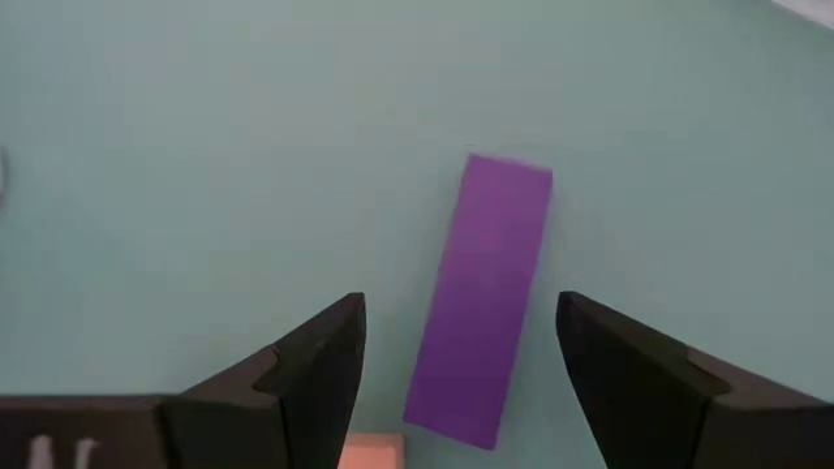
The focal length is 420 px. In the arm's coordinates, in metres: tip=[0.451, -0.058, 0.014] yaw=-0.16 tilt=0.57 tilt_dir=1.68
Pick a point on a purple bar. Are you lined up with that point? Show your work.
Purple bar: pixel (480, 298)
Spot straight below the gripper: (460, 308)
Error right in the picture ~ 0.006 m
Error up in the picture ~ 0.002 m
Picture right, in the arm's axes = (cos(yaw), sin(yaw)) = (cos(-0.16), sin(-0.16)) = (0.987, -0.159)
Picture up, in the arm's axes = (-sin(yaw), cos(yaw)) = (0.159, 0.987)
Move = error right * picture right + error up * picture up = 0.006 * (0.987, -0.159) + 0.002 * (0.159, 0.987) = (0.006, 0.001) m
Goal = tip + move = (0.451, -0.058) + (0.006, 0.001) = (0.457, -0.057) m
Length of the move = sqrt(0.006**2 + 0.001**2) = 0.006 m
Lined up (within 0.02 m)? 0.006 < 0.02, so yes
